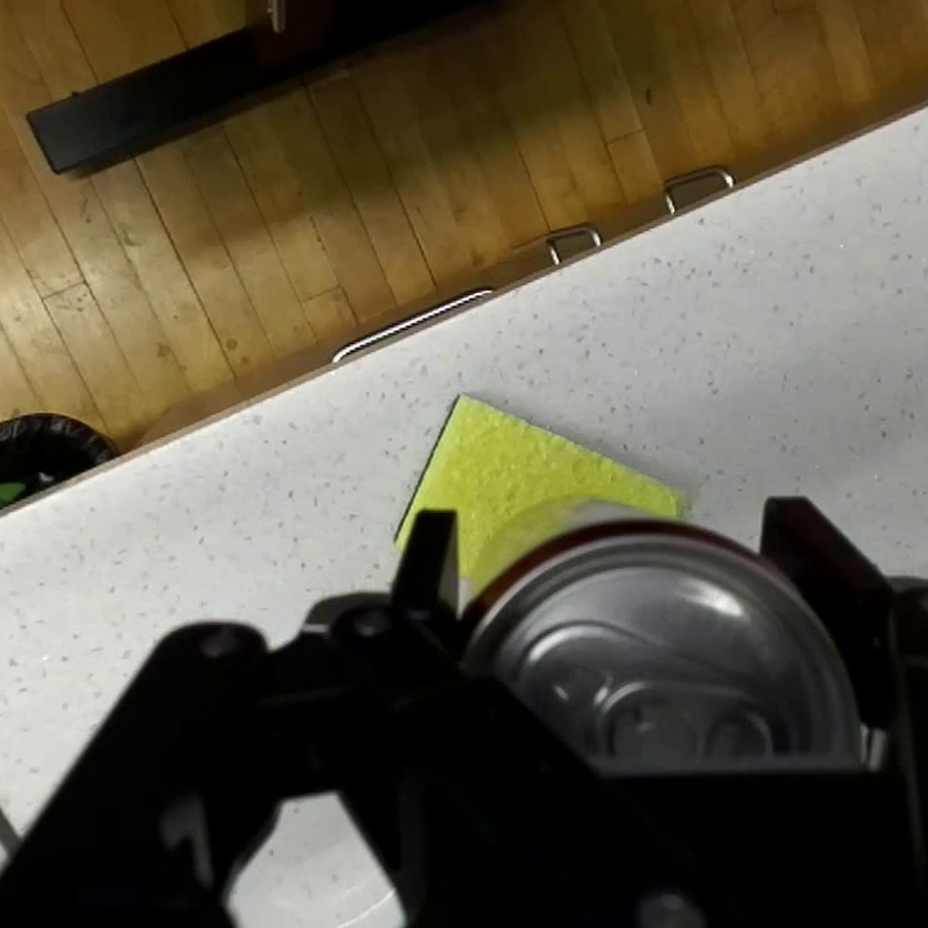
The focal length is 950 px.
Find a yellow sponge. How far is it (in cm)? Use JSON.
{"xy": [505, 465], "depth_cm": 40.0}
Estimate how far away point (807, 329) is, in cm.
43.8
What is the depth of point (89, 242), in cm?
116.5
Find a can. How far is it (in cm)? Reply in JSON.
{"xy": [648, 633], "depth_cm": 12.6}
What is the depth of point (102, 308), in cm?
117.9
